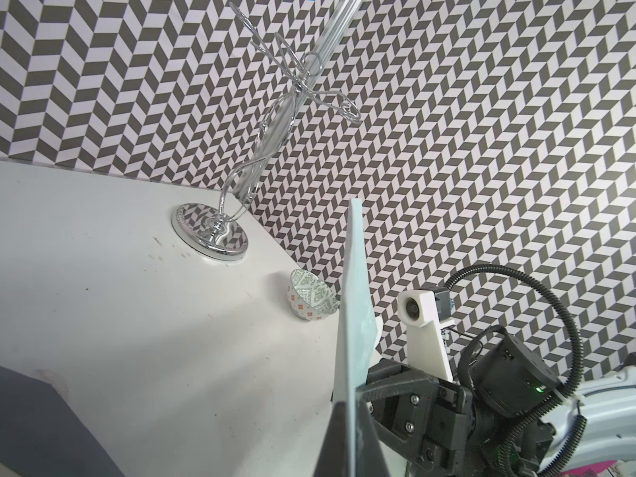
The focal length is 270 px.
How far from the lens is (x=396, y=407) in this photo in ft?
0.722

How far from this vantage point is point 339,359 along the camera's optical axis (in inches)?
4.12

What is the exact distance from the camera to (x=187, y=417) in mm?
291

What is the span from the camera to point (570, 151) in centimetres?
52.1

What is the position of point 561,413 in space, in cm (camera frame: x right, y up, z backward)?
(26.4, -17.8, -26.0)

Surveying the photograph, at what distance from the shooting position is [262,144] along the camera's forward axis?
2.555 ft

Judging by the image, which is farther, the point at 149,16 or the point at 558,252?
the point at 558,252

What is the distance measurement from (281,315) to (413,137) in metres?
0.494

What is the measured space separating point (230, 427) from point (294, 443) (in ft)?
0.294

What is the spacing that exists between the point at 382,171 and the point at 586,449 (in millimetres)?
581

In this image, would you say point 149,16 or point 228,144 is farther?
point 228,144

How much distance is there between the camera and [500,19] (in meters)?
0.562

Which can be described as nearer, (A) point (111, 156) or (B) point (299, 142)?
(A) point (111, 156)

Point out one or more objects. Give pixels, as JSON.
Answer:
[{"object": "envelope", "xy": [356, 309]}]

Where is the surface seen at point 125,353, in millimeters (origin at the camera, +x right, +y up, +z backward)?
(-213, -121, -305)

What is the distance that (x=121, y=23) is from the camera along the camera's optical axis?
416 mm

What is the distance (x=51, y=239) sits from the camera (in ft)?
1.186

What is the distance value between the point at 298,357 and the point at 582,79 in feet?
2.447
